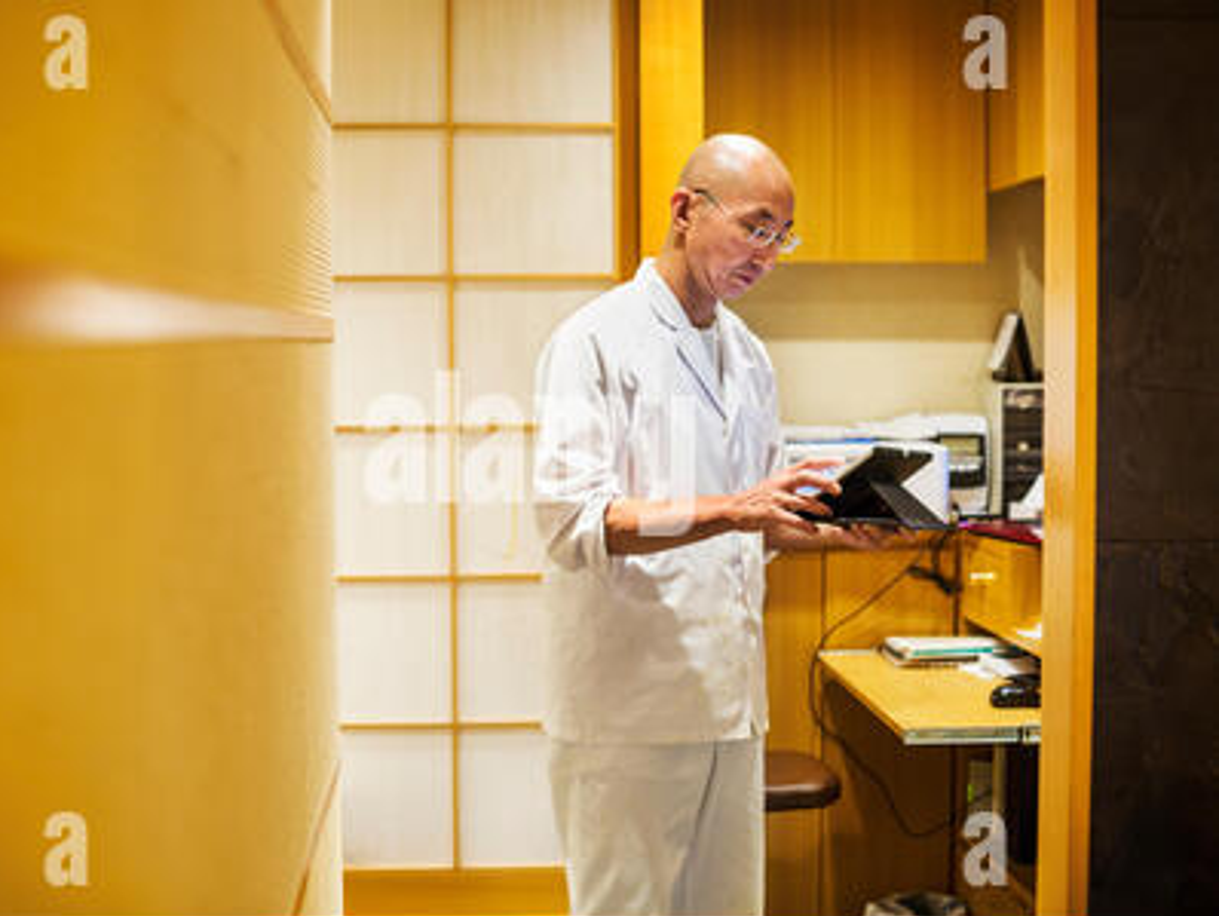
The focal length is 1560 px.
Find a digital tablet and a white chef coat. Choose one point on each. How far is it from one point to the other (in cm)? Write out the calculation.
Digital tablet: pixel (880, 491), depth: about 201.6 cm
White chef coat: pixel (650, 451), depth: about 215.0 cm
Difference in the image plane: about 29.2 cm
Depth difference = 215.0 - 201.6 = 13.4 cm
Distance = sqrt(difference in the image plane^2 + depth difference^2) = sqrt(29.2^2 + 13.4^2) = 32.1 cm
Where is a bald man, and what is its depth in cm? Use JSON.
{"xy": [669, 552], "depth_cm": 212.3}
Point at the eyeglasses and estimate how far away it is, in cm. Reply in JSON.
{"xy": [758, 228], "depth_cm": 214.1}
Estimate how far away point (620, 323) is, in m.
2.159
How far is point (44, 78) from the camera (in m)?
0.905
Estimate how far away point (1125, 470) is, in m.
1.592
